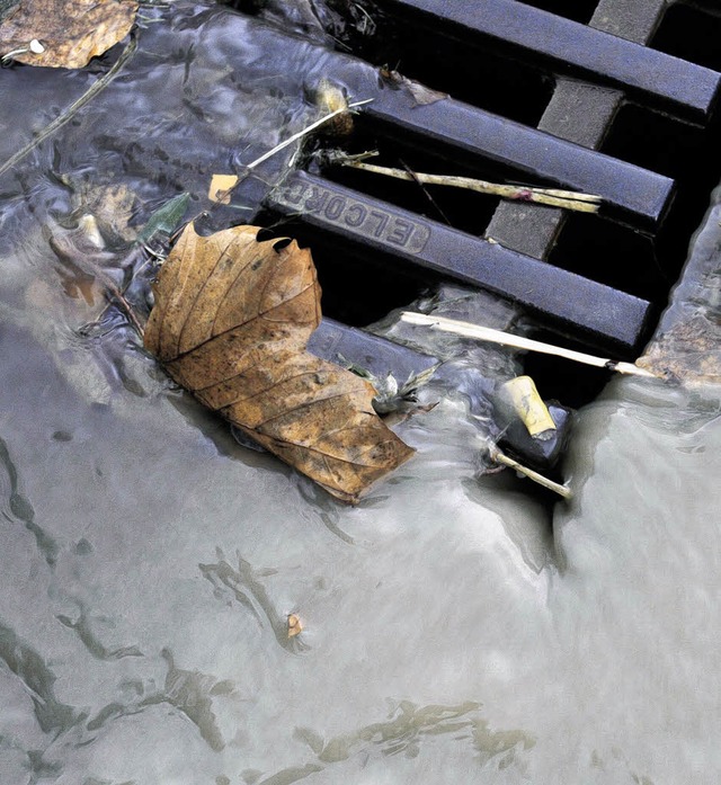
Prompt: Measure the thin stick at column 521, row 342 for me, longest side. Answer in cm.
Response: about 9.9 cm

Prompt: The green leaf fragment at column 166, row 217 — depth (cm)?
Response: about 54.5 cm

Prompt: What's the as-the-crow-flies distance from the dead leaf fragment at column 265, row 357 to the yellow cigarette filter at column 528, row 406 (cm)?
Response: about 9.9 cm

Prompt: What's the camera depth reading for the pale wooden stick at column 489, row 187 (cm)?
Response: about 54.9 cm

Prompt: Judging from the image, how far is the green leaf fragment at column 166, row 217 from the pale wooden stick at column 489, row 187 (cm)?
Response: about 13.0 cm

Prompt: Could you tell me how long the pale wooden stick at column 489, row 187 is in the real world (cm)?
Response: about 10.3 cm

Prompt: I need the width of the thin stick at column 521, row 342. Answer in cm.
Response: about 0.4 cm

